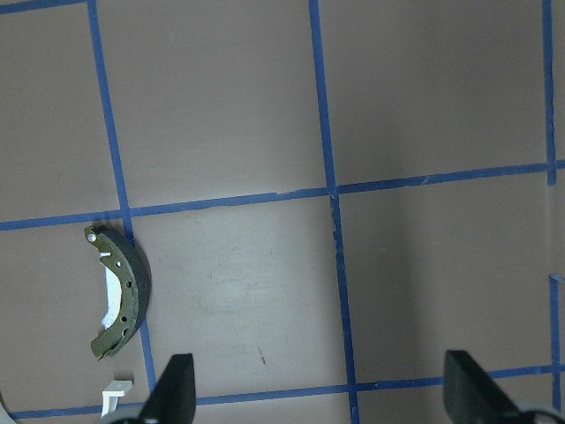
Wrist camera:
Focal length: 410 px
Tell me if the spot at column 312, row 364 is beyond 11 inches from the camera.
yes
Looking at this photo, what's the depth of the spot at column 219, row 268? No need to be exact.
19 inches
Distance from the spot at column 189, row 214 to the spot at column 537, row 115? No need to be exact.
16 inches
